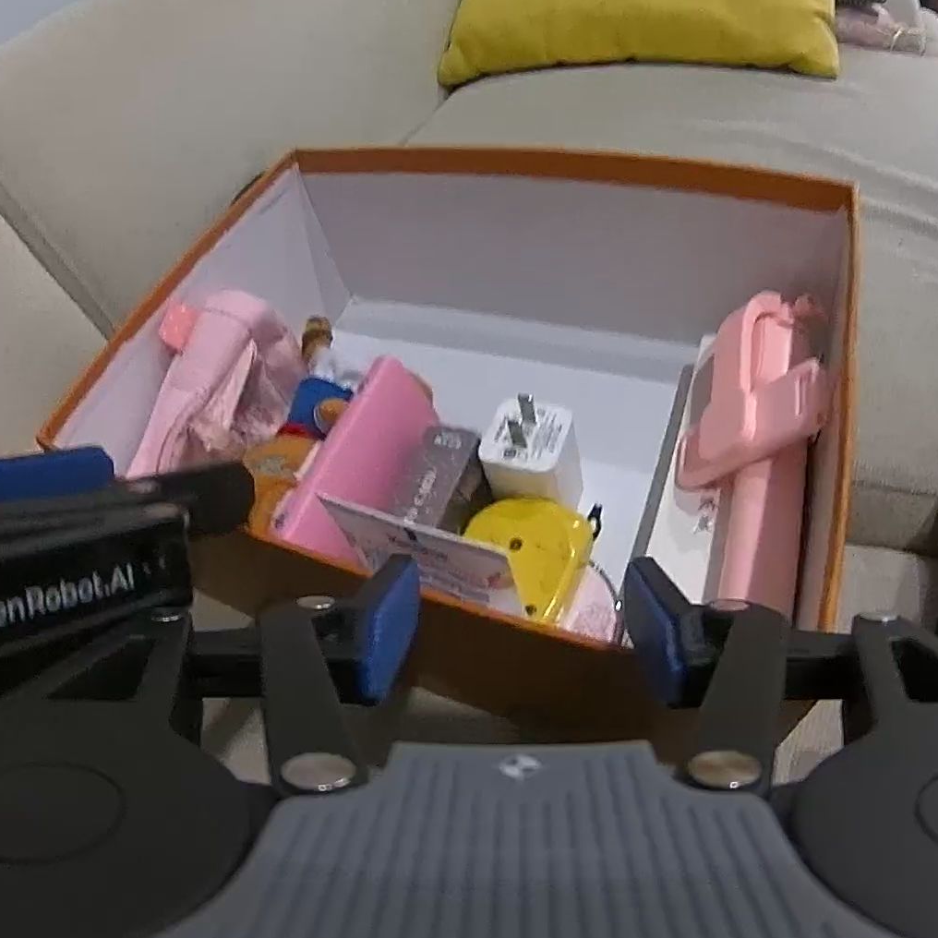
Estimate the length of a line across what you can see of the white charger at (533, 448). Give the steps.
Actual size ≈ 3.3 cm
Opposite edges: (526, 496), (541, 403)
Size in pixels = √((541 - 526)² + (496 - 403)²) = 94 px
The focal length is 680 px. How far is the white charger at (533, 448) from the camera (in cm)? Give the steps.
Distance = focal length · actual size / size in pixels = 680 · 3.3 / 94 = 23.9 cm
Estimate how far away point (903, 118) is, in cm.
51.2
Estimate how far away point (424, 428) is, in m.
0.246
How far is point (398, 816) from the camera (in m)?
0.043
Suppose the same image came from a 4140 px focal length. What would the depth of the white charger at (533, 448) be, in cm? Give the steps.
Distance = focal length · actual size / size in pixels = 4140 · 3.3 / 94 = 145.3 cm
